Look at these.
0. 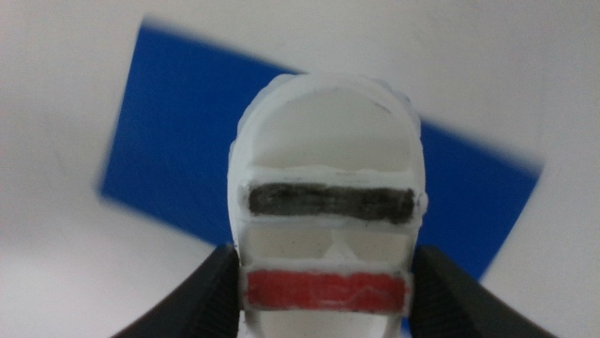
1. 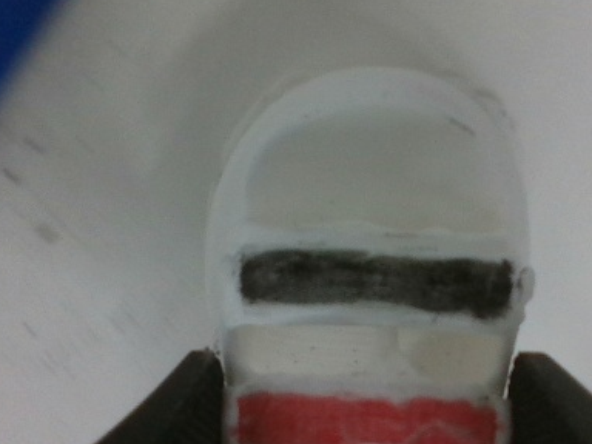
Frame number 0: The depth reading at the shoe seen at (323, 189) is 0.10 metres.
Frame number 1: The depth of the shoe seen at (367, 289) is 0.10 metres.
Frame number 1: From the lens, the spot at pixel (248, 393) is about 0.10 metres away.
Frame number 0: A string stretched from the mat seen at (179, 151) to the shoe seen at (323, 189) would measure 0.11 metres.
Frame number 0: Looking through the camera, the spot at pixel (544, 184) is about 0.19 metres away.
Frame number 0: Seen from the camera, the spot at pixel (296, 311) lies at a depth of 0.11 metres.
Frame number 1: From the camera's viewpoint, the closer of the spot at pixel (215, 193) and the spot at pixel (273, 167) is the spot at pixel (273, 167).
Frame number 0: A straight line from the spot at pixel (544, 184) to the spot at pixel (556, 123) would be 0.03 metres long.
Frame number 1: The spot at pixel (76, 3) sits 0.13 metres from the camera.
